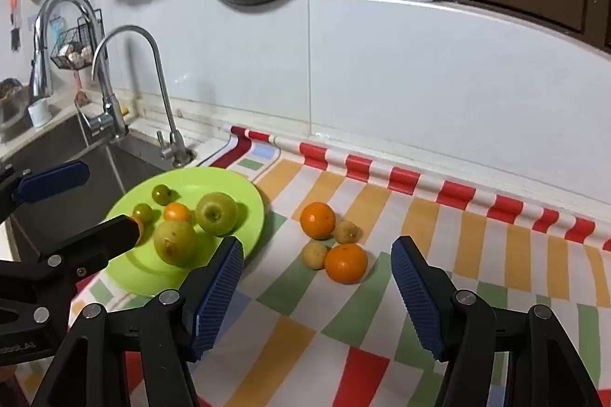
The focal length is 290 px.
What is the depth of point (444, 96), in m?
0.32
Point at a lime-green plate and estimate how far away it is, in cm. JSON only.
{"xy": [139, 272], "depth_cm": 25.2}
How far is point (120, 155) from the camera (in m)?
0.52
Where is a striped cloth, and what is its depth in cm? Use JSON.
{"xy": [311, 359], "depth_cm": 20.0}
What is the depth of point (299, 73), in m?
0.40
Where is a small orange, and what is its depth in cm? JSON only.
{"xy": [316, 217], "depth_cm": 30.4}
